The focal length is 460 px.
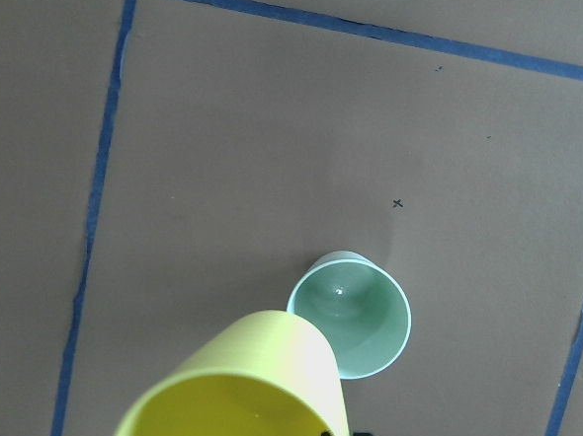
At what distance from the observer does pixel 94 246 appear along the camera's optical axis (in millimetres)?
374

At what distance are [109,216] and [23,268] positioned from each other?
8.6cm

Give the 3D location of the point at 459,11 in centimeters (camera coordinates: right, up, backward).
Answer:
(12.5, 15.4, -33.5)

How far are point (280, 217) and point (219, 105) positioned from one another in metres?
0.099

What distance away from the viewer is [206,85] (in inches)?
13.94

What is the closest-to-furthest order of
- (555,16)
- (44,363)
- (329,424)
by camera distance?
(329,424) → (555,16) → (44,363)

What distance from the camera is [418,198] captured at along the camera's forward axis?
1.158ft

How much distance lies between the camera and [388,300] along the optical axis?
0.318 metres

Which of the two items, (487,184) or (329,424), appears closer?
(329,424)

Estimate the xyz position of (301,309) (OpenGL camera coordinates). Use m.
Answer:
(0.008, -0.068, -0.340)

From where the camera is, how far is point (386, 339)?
30.0 centimetres

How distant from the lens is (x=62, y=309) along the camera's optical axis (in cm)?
38.2

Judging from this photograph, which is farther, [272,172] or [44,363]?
[44,363]

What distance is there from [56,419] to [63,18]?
329mm

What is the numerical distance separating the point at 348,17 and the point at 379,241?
6.80 inches

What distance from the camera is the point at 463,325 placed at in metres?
0.362

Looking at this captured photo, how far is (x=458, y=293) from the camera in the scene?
359 millimetres

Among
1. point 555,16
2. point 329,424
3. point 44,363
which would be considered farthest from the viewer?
point 44,363

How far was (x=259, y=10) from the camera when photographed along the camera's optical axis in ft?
1.132

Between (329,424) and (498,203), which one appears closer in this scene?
(329,424)

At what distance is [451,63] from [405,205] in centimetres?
11.2

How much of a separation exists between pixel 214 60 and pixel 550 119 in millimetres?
259

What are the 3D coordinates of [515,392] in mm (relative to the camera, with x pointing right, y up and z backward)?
(181, -141, -366)
